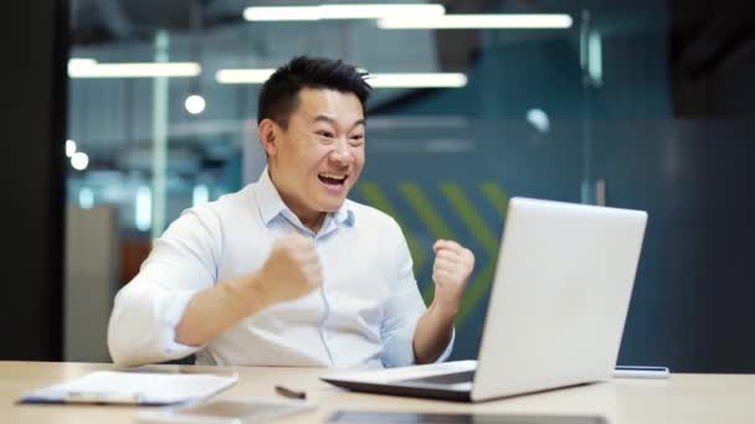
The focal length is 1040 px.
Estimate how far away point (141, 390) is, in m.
1.766
